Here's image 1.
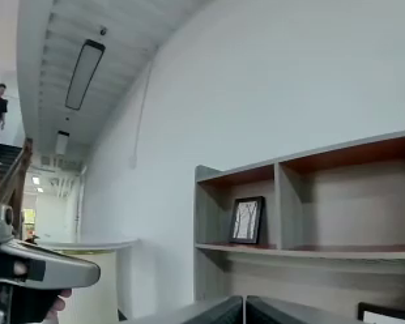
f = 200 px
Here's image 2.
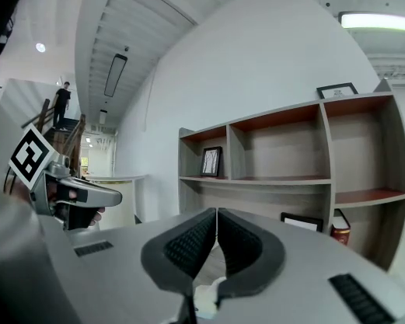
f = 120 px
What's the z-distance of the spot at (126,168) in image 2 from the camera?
214.2 cm

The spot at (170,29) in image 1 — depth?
185.9 cm

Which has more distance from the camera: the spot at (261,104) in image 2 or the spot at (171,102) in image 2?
the spot at (171,102) in image 2

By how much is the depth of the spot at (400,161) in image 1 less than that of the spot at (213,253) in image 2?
14.9 cm

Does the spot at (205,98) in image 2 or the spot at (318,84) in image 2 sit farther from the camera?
the spot at (205,98) in image 2

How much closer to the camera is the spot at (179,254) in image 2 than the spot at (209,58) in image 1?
105.4 cm

